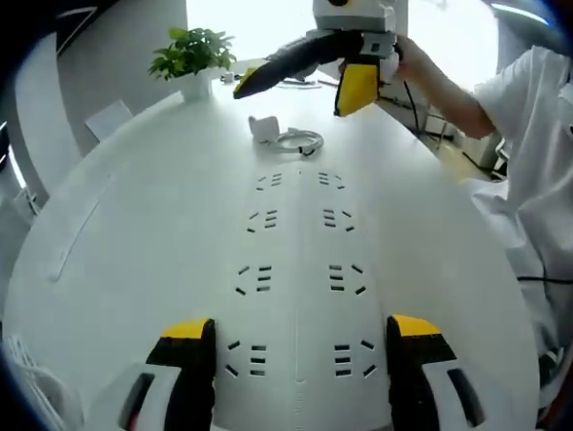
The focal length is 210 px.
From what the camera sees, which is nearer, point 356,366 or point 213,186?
point 356,366

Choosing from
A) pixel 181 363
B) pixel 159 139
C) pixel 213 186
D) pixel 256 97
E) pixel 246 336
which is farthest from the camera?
pixel 256 97

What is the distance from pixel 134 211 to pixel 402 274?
0.300 m

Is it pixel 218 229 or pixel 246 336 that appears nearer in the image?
pixel 246 336

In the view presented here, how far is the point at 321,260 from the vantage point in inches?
4.61

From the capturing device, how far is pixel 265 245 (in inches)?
5.03

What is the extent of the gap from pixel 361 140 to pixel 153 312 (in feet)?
1.112

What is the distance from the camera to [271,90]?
24.54 inches

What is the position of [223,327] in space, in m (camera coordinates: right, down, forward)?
(-0.033, 0.057, 0.092)

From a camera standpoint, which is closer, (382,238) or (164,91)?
(382,238)

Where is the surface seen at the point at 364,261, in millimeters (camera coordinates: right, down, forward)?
(48, 28, 118)

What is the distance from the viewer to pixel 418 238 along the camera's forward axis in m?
0.155

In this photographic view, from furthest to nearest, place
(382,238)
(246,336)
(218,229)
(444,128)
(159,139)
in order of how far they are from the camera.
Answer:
(444,128) > (159,139) > (218,229) > (382,238) > (246,336)

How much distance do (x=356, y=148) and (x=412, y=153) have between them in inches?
3.70

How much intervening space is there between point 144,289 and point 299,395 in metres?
0.150

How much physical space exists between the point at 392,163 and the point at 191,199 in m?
0.254

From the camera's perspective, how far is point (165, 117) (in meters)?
0.574

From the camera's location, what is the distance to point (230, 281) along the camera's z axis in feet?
0.372

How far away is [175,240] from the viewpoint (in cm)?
17.3

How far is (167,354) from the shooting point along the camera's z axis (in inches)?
2.52

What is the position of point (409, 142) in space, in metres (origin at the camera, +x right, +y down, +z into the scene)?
(0.209, -0.129, 0.294)

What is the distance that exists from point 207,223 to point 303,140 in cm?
18.3

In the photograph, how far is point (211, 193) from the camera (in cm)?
21.9
